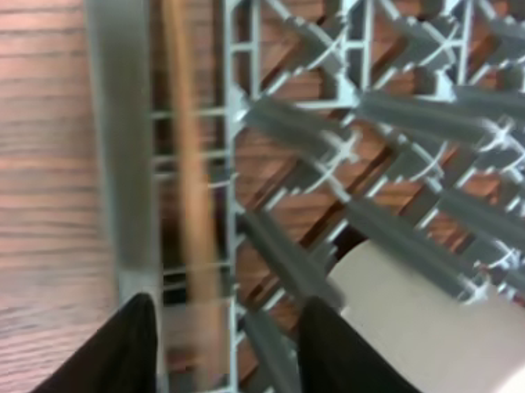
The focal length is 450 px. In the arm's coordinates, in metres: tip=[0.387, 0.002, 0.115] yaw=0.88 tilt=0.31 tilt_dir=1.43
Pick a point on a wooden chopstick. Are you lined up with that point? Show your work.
Wooden chopstick: pixel (182, 172)
Where the gripper would land: (159, 170)
Gap right in the image ≈ 0.010 m
Gap up in the image ≈ -0.002 m
Image right, in the arm's axes = (cos(yaw), sin(yaw)) = (cos(0.88), sin(0.88)) = (0.637, 0.771)
Image up, in the arm's axes = (-sin(yaw), cos(yaw)) = (-0.771, 0.637)
Move = gap right × image right + gap up × image up = 0.010 × (0.637, 0.771) + (-0.002) × (-0.771, 0.637) = (0.008, 0.006) m
Target = tip + move = (0.387, 0.002) + (0.008, 0.006) = (0.395, 0.008) m
Length of the move = √(0.008² + 0.006²) = 0.010 m
Lined up (within 0.02 m)? 0.010 < 0.02, so yes
